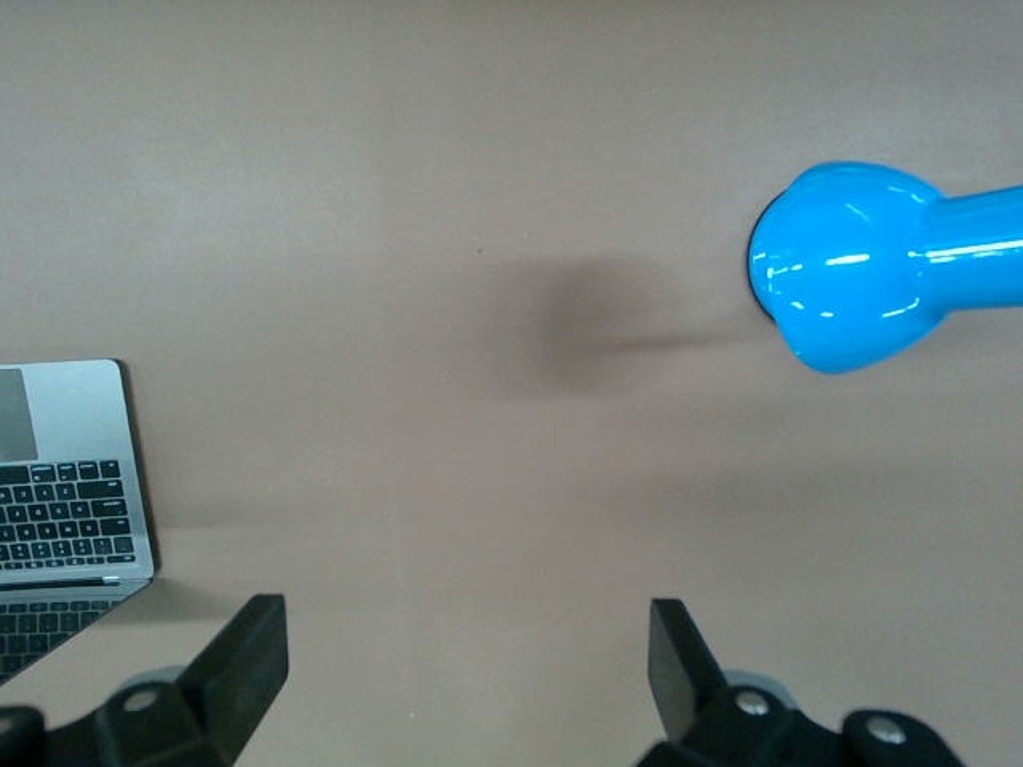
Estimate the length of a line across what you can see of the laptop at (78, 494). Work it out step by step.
Physical span ≈ 22.9 cm
Edges: (78, 361), (78, 631)
Span in the image = 631 − 361 = 270 px
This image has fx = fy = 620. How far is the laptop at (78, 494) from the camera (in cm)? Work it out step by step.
Depth = focal length × physical span / span in the image = 620 × 22.9 / 270 = 52.6 cm
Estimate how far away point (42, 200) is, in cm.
52.7
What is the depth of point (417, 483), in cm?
58.1
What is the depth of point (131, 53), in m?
0.51
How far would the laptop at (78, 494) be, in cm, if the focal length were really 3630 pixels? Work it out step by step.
Depth = focal length × physical span / span in the image = 3630 × 22.9 / 270 = 307.9 cm
